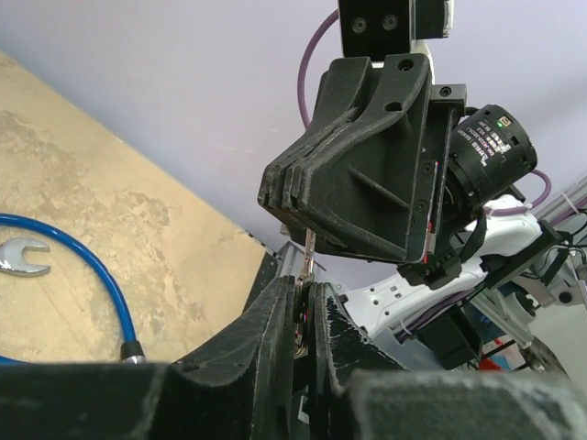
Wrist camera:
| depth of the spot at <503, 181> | 0.25 metres. |
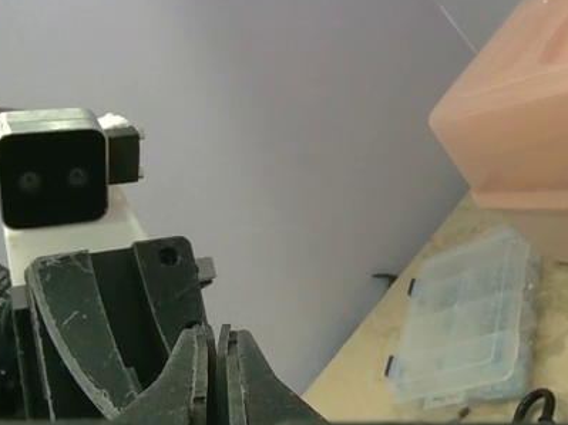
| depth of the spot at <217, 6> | 0.79 metres. |
